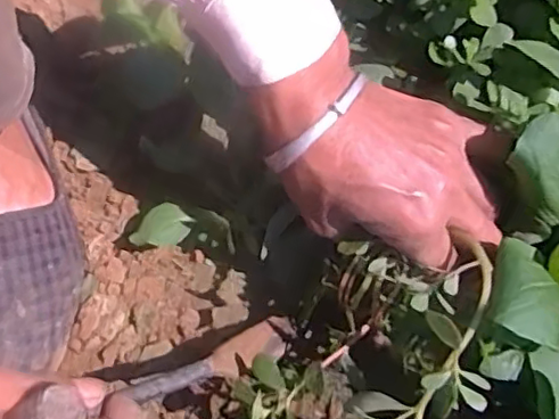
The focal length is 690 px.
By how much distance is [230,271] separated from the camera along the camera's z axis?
433 millimetres

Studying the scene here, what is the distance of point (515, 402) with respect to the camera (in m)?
0.393

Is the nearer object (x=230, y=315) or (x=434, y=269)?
(x=434, y=269)

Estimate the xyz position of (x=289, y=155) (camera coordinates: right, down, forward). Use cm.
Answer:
(0.5, -2.5, 32.5)

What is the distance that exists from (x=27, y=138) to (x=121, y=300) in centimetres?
12.0

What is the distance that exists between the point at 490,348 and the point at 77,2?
407 millimetres

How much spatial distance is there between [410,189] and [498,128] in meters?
0.076

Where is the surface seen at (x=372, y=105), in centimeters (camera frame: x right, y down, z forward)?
(4.4, -5.0, 33.4)

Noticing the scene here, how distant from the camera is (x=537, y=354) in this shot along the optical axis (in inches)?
12.83

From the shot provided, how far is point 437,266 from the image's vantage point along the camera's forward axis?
0.342 meters

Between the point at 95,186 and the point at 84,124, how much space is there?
4.8 cm

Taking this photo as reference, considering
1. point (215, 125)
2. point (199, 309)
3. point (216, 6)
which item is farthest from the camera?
point (215, 125)

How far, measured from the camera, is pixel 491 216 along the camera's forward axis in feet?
1.170

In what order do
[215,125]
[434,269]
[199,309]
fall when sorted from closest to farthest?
[434,269] < [199,309] < [215,125]

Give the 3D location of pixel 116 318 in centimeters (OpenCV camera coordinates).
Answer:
(-9.9, 6.6, 40.7)

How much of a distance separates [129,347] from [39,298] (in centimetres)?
6.2

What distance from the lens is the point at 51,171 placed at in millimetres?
435

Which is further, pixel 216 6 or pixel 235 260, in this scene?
pixel 235 260

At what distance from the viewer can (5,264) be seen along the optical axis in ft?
1.257

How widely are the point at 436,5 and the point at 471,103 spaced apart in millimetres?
85

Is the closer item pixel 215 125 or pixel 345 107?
pixel 345 107

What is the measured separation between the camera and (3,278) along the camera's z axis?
38.2cm

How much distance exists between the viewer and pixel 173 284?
0.437 meters
